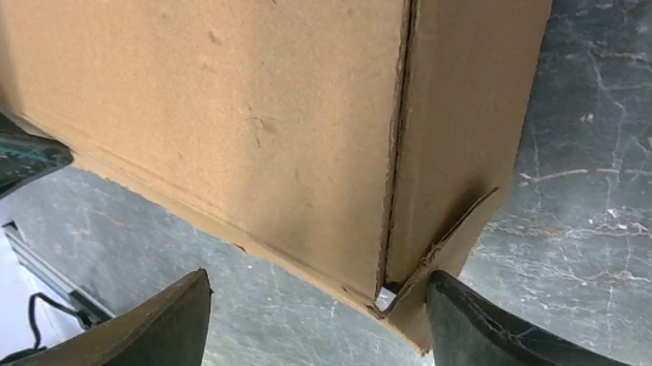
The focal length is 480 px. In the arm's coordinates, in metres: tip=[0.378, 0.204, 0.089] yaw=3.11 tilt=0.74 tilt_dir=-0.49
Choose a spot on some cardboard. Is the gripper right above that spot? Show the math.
Cardboard: at (316, 96)
Where the gripper would land: (430, 190)
Gap right in the image ~ 0.006 m (measured in the arm's xy plane; from this camera angle, the point appears left of the landing spot)
Gap up in the image ~ 0.061 m
Image right, in the arm's axes = (cos(yaw), sin(yaw)) = (cos(3.11), sin(3.11)) = (-1.000, 0.032)
Image up, in the arm's axes = (-sin(yaw), cos(yaw)) = (-0.032, -1.000)
Move = gap right * image right + gap up * image up = 0.006 * (-1.000, 0.032) + 0.061 * (-0.032, -1.000) = (-0.008, -0.061) m
Target = tip + move = (0.378, 0.204) + (-0.008, -0.061) = (0.370, 0.143) m
Distance to move = sqrt((-0.008)**2 + (-0.061)**2) = 0.062 m
Lined up (within 0.02 m)? 0.062 >= 0.02, so no
